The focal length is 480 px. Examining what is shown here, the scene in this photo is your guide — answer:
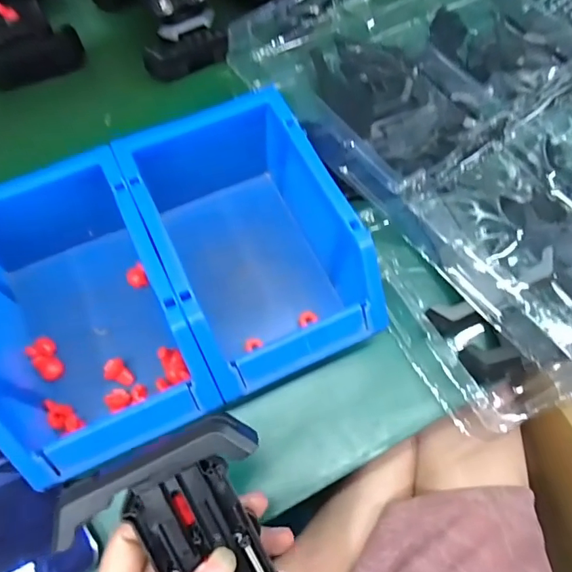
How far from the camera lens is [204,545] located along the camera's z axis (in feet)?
0.710

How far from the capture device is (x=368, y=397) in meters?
0.336

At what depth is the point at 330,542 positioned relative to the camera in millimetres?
503

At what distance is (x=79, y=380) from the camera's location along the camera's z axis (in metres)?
0.326

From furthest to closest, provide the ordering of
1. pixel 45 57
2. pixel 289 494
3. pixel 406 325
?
pixel 45 57, pixel 406 325, pixel 289 494

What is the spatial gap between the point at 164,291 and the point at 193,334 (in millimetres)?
30

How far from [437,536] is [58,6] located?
662 mm

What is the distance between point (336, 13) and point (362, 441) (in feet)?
1.128

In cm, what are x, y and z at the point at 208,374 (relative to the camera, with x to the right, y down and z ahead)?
(-4.7, 5.4, 28.5)

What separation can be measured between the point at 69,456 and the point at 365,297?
205 millimetres

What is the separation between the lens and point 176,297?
0.275 m

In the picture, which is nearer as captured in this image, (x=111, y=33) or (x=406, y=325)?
(x=406, y=325)

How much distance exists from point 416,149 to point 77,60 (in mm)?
333

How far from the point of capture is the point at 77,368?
0.329 m

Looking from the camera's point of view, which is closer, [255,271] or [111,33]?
[255,271]

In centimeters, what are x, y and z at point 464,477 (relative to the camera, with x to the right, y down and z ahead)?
(19.3, 20.8, 50.0)

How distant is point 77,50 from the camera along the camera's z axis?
465mm

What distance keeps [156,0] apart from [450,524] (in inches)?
21.77

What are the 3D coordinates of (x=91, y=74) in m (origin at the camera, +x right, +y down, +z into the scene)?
(-0.186, -0.200, 0.471)

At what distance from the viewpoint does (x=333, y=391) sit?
0.335m

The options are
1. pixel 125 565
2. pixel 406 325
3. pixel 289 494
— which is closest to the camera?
pixel 125 565

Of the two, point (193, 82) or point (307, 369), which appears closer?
point (307, 369)

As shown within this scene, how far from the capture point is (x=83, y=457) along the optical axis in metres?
0.275
